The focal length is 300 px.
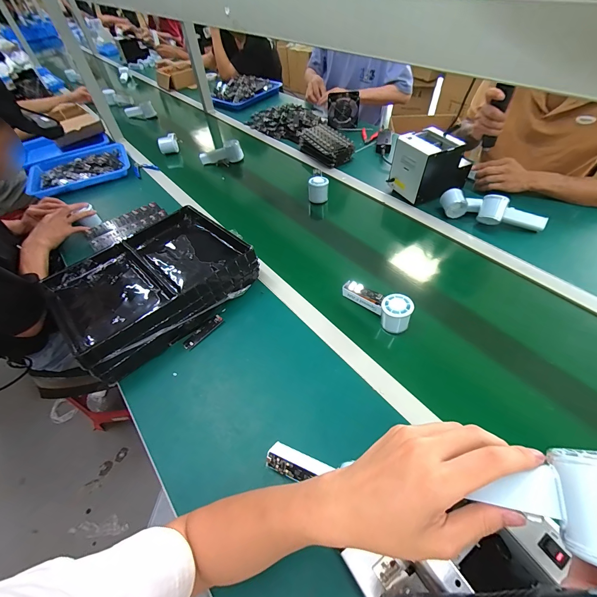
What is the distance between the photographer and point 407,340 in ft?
2.099

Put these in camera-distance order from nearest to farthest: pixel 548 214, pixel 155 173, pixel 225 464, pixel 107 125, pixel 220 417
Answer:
pixel 225 464 → pixel 220 417 → pixel 548 214 → pixel 155 173 → pixel 107 125

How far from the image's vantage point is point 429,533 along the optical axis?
0.688 feet

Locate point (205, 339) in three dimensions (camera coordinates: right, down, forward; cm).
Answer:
(-19.1, 8.3, 60.5)

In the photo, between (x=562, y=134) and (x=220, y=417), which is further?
(x=562, y=134)

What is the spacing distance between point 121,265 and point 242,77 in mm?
1209

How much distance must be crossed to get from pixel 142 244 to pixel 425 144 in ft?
2.465

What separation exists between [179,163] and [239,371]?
1018mm

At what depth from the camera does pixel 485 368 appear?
573mm

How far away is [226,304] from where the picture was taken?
646 mm

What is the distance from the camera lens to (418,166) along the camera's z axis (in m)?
0.765

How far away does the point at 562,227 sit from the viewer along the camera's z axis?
74.3 centimetres

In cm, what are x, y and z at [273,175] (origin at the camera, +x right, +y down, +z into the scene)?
(-17.2, -86.2, 206.2)

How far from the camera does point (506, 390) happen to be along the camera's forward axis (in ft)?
1.796

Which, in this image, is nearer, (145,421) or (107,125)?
(145,421)

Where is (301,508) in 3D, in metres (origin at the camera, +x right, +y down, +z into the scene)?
(0.003, 0.184, 0.258)

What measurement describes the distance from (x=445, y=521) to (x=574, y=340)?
0.627m

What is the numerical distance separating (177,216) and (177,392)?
17.73 inches

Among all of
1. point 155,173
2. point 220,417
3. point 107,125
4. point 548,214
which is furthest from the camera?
point 107,125

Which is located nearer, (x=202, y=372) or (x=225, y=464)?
(x=225, y=464)

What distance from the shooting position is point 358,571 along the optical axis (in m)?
0.316

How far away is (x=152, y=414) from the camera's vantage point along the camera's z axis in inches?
20.34

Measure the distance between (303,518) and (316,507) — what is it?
0.016m
